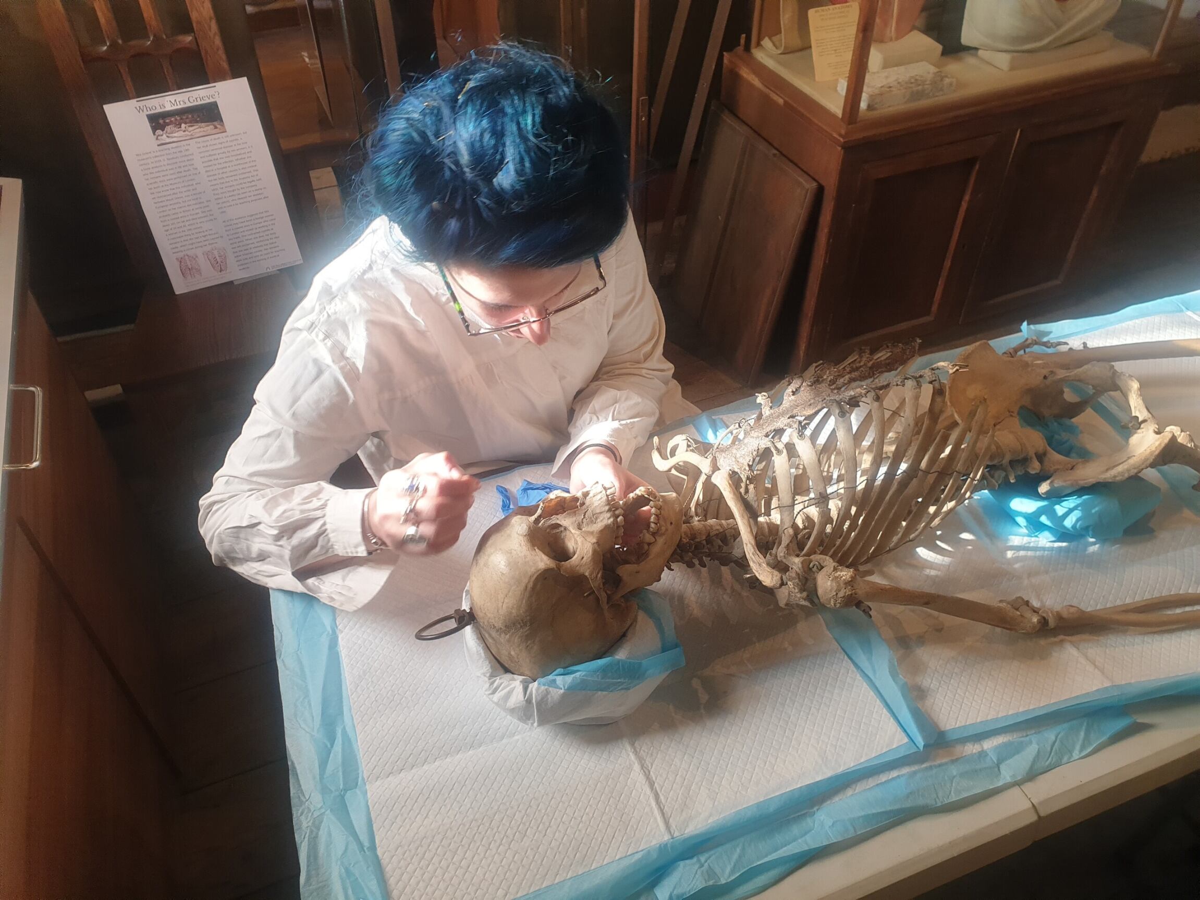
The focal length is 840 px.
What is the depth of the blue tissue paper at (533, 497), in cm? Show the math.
Edge pixels: (501, 513), (566, 489)
Actual size ≈ 10.9 cm
Apparent size = √((566 - 501)² + (513 - 489)²) = 69 px
Distance from the camera = focal length × actual size / apparent size = 840 × 10.9 / 69 = 132.7 cm
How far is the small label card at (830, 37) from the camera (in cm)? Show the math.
Edge pixels: (834, 4), (834, 81)
Actual size ≈ 16.9 cm
Apparent size = 81 - 4 = 77 px
Distance from the camera = focal length × actual size / apparent size = 840 × 16.9 / 77 = 184.4 cm
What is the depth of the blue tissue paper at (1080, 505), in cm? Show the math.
Edge pixels: (1019, 412), (1150, 513)
Actual size ≈ 25.9 cm
Apparent size = √((1150 - 1019)² + (513 - 412)²) = 165 px
Distance from the camera = focal length × actual size / apparent size = 840 × 25.9 / 165 = 131.9 cm
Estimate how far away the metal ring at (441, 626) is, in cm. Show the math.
Edge pixels: (416, 639), (472, 612)
Actual size ≈ 7.9 cm
Apparent size = √((472 - 416)² + (639 - 612)²) = 62 px
Distance from the camera = focal length × actual size / apparent size = 840 × 7.9 / 62 = 107.0 cm
